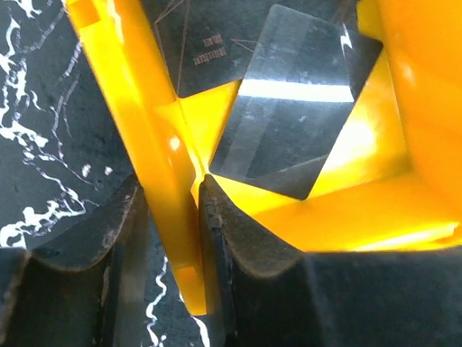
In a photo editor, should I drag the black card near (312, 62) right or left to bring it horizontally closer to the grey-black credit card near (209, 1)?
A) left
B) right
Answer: A)
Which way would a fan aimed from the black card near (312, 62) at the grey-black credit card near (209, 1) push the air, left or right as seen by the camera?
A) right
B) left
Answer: B)
